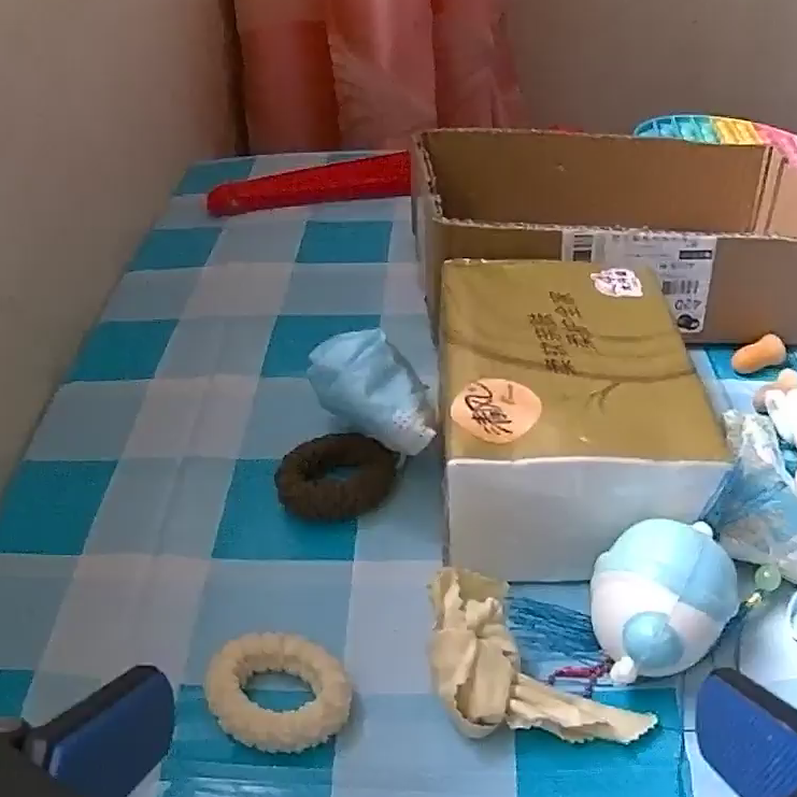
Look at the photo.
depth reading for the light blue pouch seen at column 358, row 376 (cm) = 28
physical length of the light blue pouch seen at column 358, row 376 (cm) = 5
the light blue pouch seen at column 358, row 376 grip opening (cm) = 3
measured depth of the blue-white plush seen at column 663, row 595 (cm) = 23
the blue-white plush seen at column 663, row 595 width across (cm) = 5
